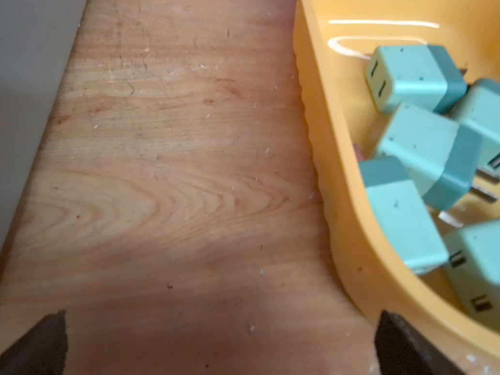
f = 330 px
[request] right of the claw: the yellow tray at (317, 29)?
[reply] Yes
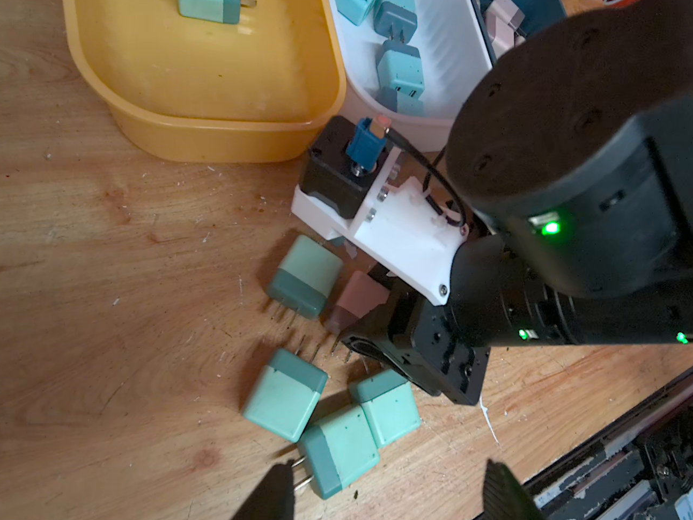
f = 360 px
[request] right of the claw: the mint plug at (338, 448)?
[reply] No
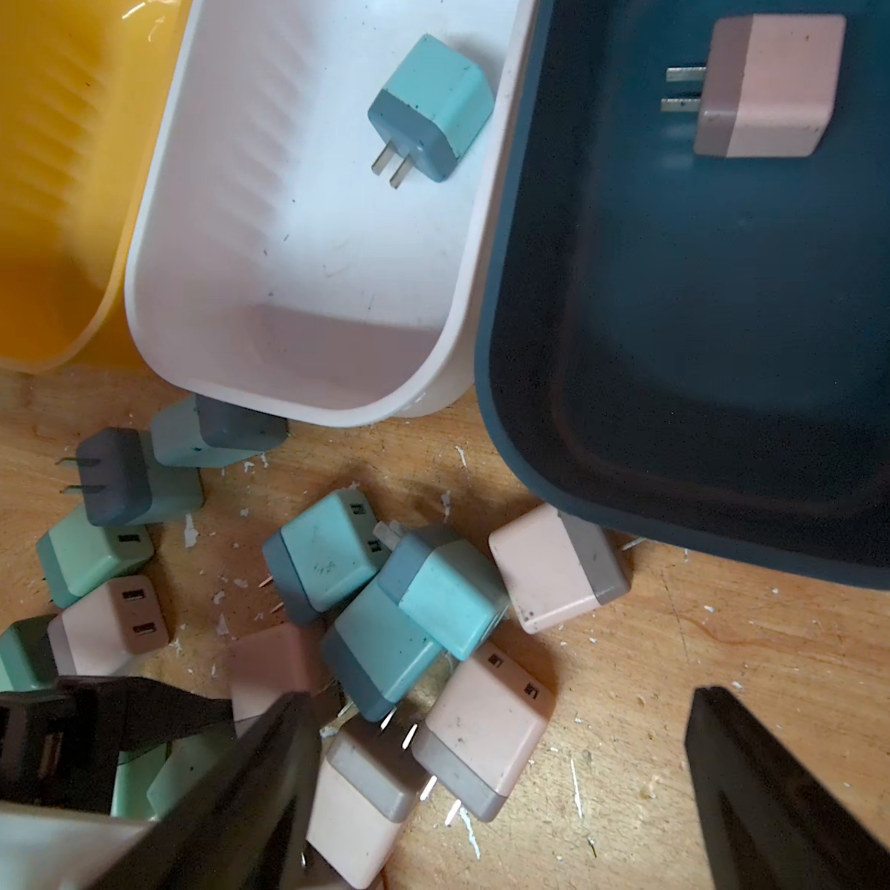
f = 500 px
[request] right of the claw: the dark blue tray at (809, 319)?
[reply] Yes
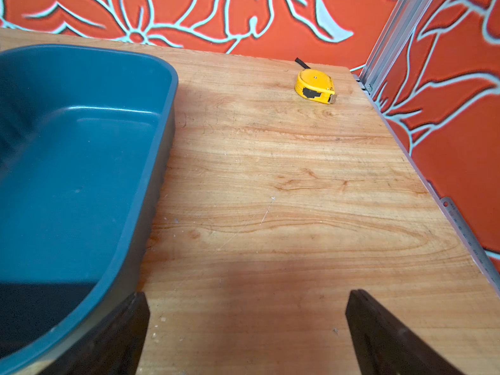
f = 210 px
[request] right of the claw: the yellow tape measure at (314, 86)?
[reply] Yes
